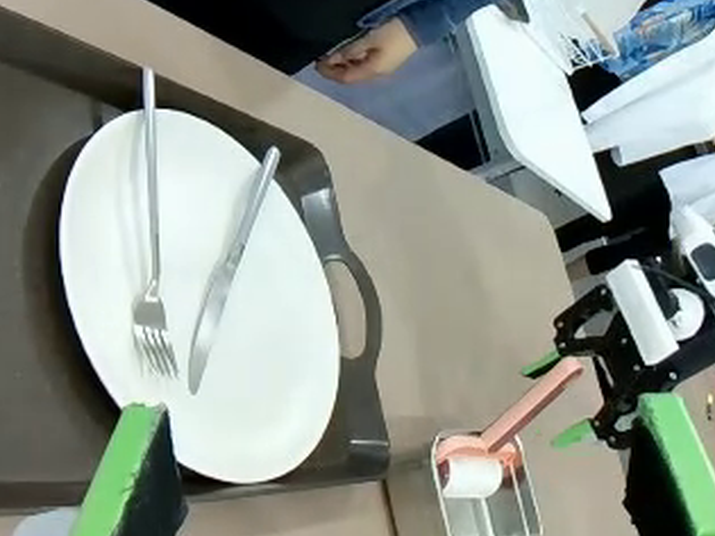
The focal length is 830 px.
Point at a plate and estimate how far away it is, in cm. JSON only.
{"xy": [239, 319], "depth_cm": 55.4}
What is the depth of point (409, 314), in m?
0.792
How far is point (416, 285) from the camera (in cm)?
82.7
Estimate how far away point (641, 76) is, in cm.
213.8
